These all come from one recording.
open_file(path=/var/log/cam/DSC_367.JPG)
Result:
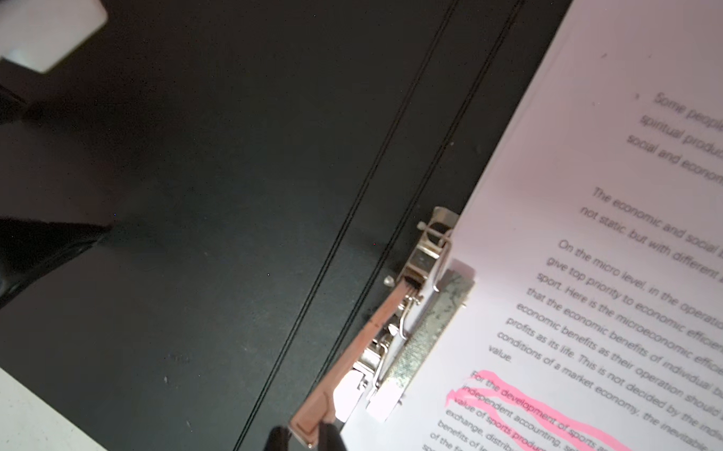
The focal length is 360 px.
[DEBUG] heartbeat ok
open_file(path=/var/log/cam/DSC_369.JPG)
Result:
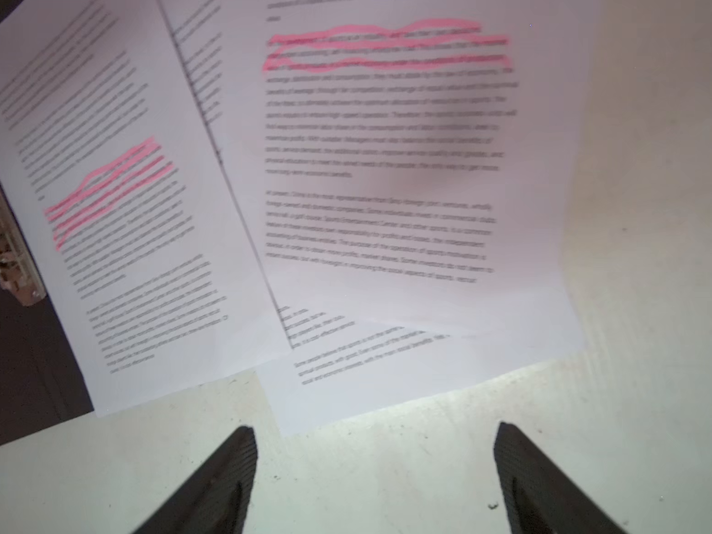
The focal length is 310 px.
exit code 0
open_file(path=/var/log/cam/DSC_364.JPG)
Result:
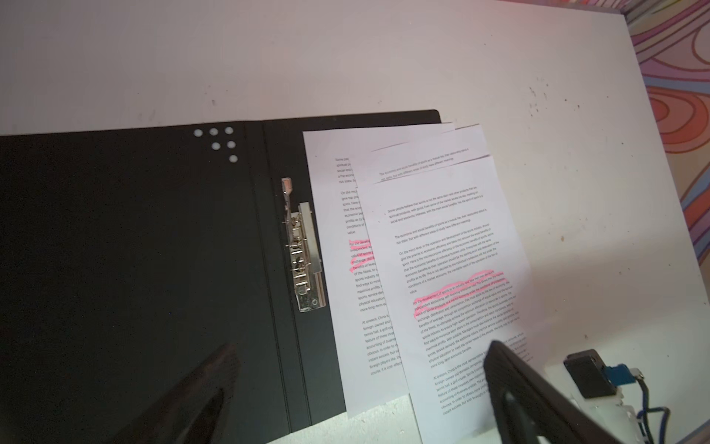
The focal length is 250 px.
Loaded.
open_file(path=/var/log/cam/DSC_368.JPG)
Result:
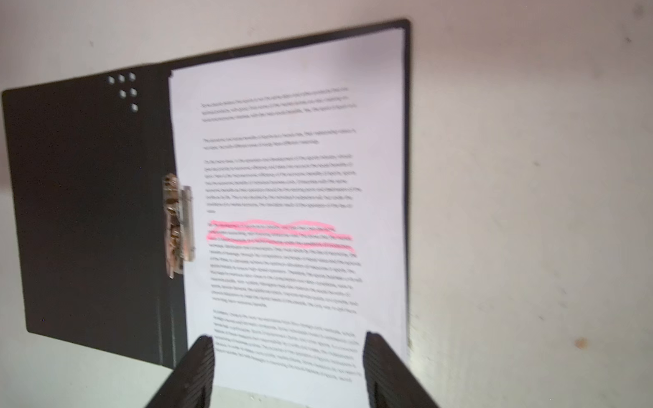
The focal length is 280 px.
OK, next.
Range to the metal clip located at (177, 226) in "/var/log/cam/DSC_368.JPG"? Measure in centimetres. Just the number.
27.6
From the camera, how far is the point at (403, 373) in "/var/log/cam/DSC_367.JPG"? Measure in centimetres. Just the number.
16.0
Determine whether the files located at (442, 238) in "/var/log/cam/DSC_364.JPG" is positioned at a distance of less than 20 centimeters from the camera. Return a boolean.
false
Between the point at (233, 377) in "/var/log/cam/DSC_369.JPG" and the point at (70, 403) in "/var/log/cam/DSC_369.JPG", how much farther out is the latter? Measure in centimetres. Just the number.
6.3
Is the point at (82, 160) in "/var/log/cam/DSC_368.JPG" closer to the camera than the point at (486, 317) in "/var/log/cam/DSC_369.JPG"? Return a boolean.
false
